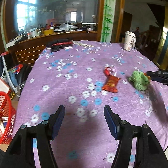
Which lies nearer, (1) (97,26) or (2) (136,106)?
(2) (136,106)

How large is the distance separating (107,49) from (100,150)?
0.606 metres

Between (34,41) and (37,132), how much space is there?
0.950 m

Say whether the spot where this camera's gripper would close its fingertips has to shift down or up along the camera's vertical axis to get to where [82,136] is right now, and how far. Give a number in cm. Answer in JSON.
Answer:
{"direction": "down", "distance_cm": 8.2}

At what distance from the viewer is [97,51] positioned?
0.496 meters

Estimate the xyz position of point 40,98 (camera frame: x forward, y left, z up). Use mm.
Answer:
(219, 136, -46)

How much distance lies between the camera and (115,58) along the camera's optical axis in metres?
0.448

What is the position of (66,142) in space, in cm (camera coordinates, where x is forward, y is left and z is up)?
(14.1, 4.0, -13.3)

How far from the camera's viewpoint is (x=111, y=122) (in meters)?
0.081

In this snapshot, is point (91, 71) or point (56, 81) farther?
point (91, 71)

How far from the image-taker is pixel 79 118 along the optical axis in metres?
0.187

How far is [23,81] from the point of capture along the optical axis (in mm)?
696

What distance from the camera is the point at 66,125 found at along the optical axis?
0.565ft

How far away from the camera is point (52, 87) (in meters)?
0.256

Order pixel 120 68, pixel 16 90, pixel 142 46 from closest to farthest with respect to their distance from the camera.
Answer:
pixel 120 68 < pixel 16 90 < pixel 142 46

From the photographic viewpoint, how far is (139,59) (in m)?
0.490

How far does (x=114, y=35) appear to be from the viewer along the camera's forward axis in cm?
84.8

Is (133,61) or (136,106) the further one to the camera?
(133,61)

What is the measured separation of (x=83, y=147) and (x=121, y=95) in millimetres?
197

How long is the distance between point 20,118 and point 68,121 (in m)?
0.147

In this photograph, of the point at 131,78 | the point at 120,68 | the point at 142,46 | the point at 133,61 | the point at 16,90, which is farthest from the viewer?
the point at 142,46

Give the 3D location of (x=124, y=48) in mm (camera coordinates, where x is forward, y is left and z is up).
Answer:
(606, -370, 327)

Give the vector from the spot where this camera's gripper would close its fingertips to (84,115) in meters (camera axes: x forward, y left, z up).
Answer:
(0.063, -0.001, -0.044)

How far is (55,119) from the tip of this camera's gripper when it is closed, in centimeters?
6.0

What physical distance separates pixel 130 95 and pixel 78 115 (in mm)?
193

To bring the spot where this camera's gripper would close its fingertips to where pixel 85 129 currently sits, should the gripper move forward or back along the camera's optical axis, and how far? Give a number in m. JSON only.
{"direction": "forward", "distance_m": 0.038}

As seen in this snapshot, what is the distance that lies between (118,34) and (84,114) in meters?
1.011
